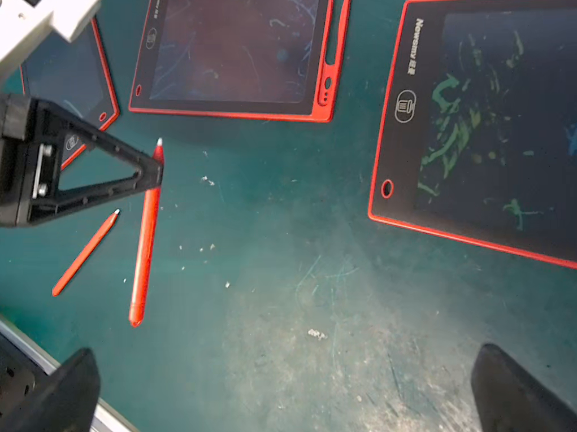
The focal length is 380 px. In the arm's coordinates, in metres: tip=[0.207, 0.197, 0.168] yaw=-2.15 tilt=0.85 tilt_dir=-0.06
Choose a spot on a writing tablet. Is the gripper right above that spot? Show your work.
Writing tablet: pixel (238, 29)
Where the gripper would land: (415, 314)
Offset right in the image ≈ -0.133 m
Offset up in the image ≈ 0.216 m
Image right, in the arm's axes = (cos(yaw), sin(yaw)) = (cos(-2.15), sin(-2.15)) = (-0.547, -0.837)
Image up, in the arm's axes = (-sin(yaw), cos(yaw)) = (0.837, -0.547)
Move = offset right × image right + offset up × image up = -0.133 × (-0.547, -0.837) + 0.216 × (0.837, -0.547) = (0.254, -0.007) m
Target = tip + move = (0.207, 0.197) + (0.254, -0.007) = (0.461, 0.190) m
Length of the move = √(0.254² + (-0.007)²) = 0.254 m
Lined up (within 0.02 m)? 0.254 ≥ 0.02, so no
